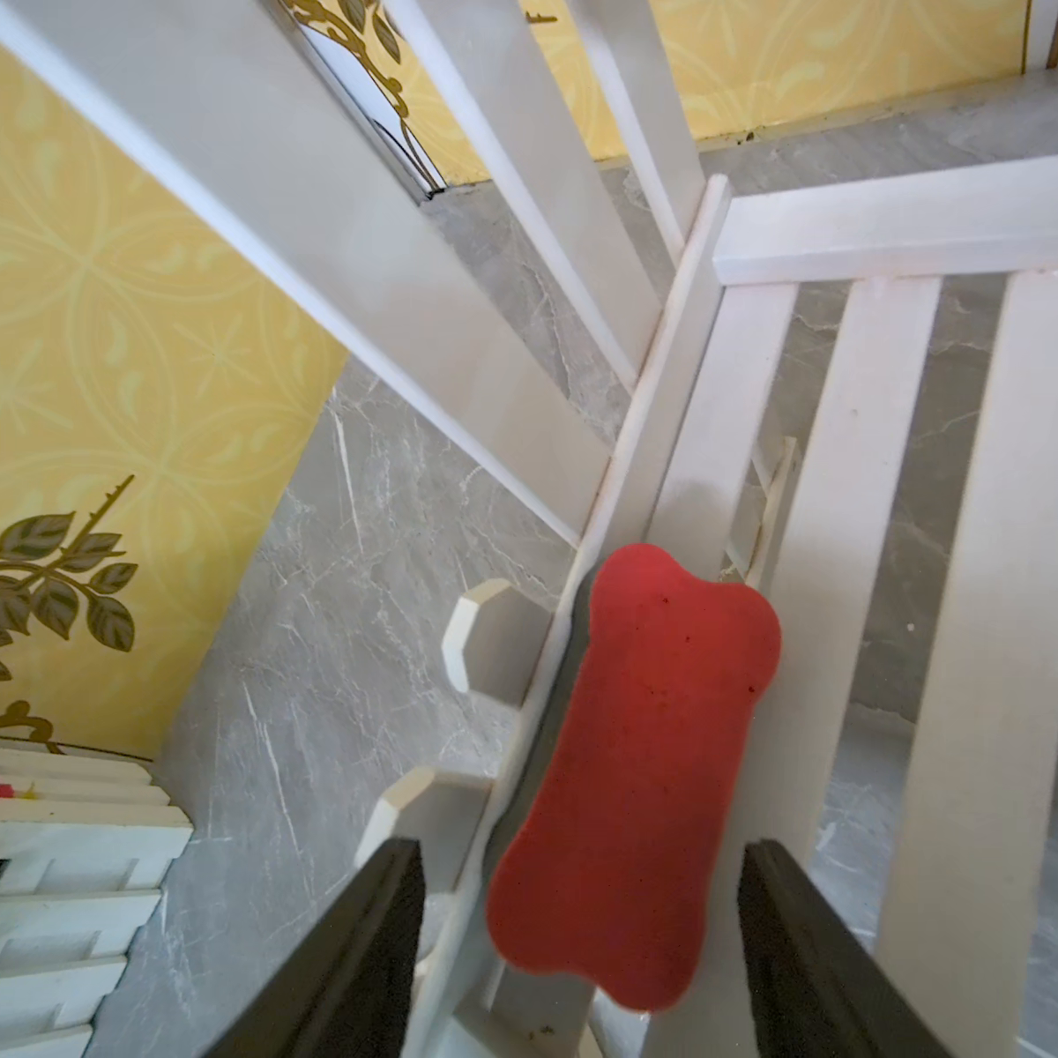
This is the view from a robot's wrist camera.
How wide is the red eraser, so I know how far to open the claw? Give it in millimeters. Just the number. 32
How far away does the red eraser sit from the point where this was shot? Give it in millimeters. Just the number. 102
